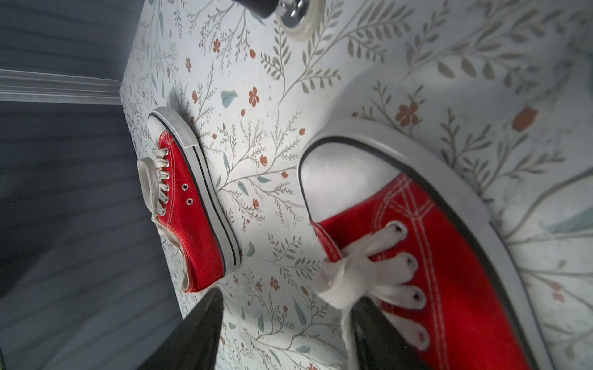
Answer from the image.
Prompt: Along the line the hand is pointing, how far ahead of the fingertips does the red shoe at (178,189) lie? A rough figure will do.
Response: about 17 cm

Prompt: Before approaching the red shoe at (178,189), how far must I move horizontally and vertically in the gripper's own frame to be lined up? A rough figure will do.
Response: left 14 cm, down 4 cm

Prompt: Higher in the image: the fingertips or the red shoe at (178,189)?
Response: the red shoe at (178,189)

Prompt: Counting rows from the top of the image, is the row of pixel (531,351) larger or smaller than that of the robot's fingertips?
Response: larger

